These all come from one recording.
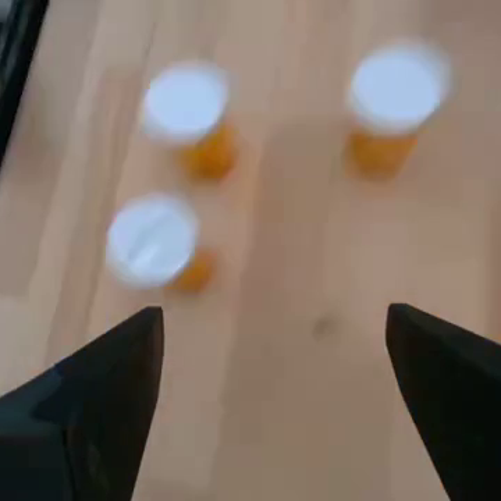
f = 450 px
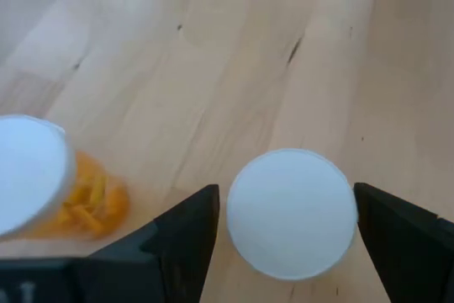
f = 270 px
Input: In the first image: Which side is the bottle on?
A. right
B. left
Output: A
